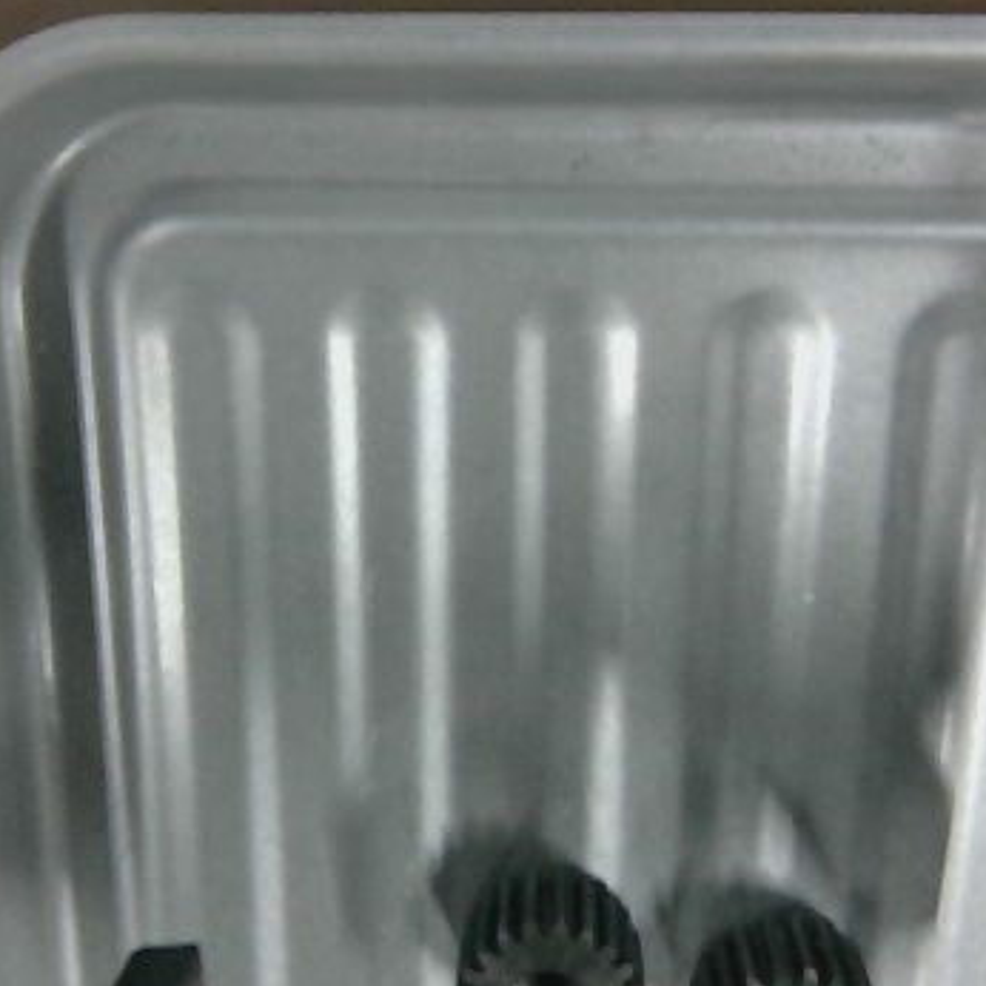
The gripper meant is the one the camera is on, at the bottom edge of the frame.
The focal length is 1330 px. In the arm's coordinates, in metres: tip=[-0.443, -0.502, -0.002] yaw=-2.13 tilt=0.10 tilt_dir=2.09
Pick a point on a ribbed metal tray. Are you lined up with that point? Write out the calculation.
Ribbed metal tray: pixel (822, 454)
Spot straight below the gripper: (599, 967)
Offset right in the image ≈ 0.025 m
Offset up in the image ≈ 0.063 m
Image right, in the arm's axes = (cos(yaw), sin(yaw)) = (cos(-2.13), sin(-2.13)) = (-0.531, -0.848)
Image up, in the arm's axes = (-sin(yaw), cos(yaw)) = (0.848, -0.531)
Move = offset right × image right + offset up × image up = 0.025 × (-0.531, -0.848) + 0.063 × (0.848, -0.531) = (0.040, -0.055) m
Goal = tip + move = (-0.443, -0.502) + (0.040, -0.055) = (-0.403, -0.557) m
Distance to move = √(0.040² + (-0.055)²) = 0.068 m
Lined up (within 0.02 m)? 0.068 ≥ 0.02, so no
